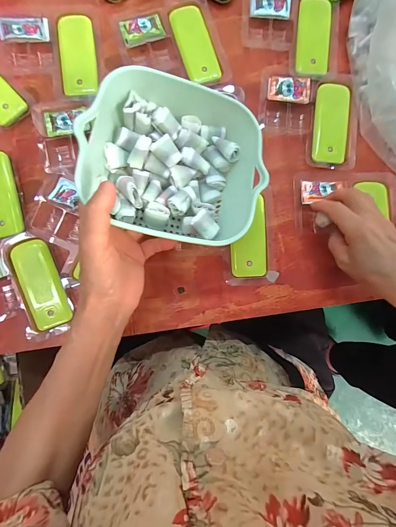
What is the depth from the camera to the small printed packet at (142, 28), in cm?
36.8
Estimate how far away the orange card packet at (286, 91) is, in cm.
36.9
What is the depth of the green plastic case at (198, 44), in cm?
37.3
